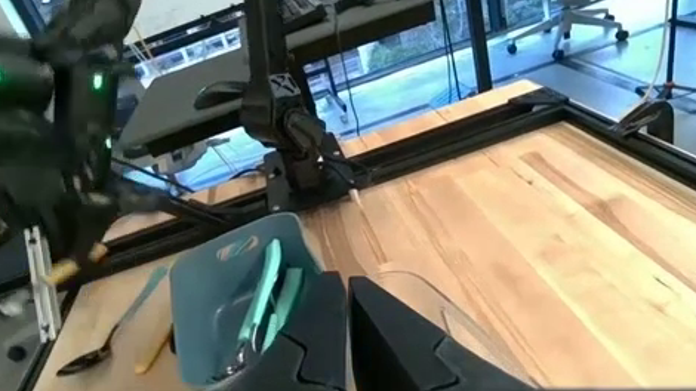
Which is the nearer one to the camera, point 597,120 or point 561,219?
point 561,219

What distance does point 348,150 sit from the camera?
2.618ft

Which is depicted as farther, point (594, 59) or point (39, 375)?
point (594, 59)

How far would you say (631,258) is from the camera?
17.50 inches

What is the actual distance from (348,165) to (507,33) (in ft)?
10.969

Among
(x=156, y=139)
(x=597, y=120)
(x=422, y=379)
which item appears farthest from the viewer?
(x=156, y=139)

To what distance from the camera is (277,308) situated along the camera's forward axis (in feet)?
1.580

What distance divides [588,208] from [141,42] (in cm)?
295.6

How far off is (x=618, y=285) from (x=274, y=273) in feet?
1.043

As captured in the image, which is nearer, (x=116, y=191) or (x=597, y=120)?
(x=116, y=191)

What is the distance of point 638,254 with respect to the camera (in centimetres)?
44.6

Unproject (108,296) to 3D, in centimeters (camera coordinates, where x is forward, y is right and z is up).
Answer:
(61.6, -32.2, -13.6)

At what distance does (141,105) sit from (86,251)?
894mm

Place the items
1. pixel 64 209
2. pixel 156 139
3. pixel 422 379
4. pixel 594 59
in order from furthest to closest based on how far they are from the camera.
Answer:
pixel 594 59
pixel 156 139
pixel 64 209
pixel 422 379

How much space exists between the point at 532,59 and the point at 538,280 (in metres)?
3.223

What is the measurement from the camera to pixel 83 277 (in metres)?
0.657

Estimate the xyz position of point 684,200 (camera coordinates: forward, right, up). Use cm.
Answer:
(49.1, 32.7, -0.6)

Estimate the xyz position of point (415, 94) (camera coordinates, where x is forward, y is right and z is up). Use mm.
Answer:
(3215, 435, 665)

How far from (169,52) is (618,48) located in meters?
2.784

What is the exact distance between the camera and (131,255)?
2.205 feet

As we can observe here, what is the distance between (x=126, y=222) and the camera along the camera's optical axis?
2.566 ft

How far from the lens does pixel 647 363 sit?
1.161 ft

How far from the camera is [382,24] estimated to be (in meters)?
1.002
